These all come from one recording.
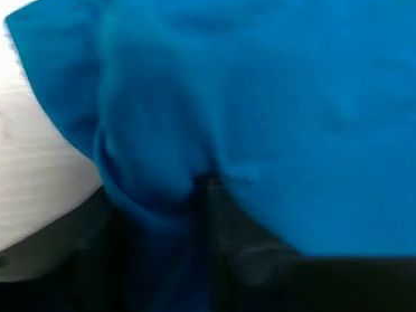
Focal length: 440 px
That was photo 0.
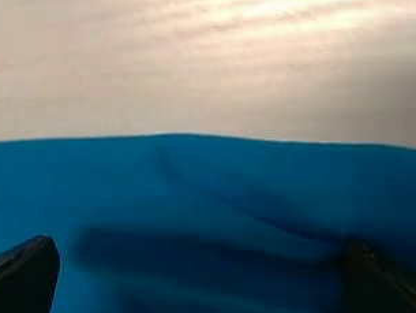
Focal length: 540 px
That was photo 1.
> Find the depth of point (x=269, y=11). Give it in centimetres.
around 14.4cm
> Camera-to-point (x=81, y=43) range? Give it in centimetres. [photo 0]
around 12.8cm
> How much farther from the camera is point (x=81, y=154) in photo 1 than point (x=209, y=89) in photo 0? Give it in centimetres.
3.3cm
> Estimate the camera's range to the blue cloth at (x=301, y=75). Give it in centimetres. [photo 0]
around 13.9cm
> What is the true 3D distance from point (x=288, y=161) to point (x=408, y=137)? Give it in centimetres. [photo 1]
around 3.2cm
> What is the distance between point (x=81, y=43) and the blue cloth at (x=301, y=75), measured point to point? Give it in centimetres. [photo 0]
around 6.9cm
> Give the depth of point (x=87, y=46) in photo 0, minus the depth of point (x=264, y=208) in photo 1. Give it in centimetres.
-2.0cm
